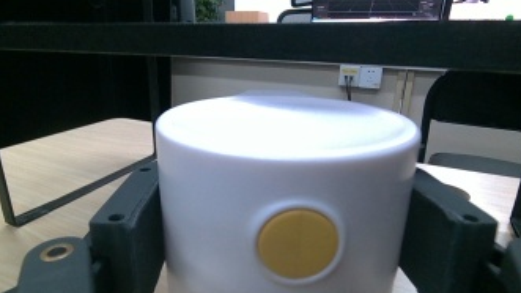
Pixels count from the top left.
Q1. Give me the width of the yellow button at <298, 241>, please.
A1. 1.5 centimetres

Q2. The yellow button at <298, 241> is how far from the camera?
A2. 6.4 centimetres

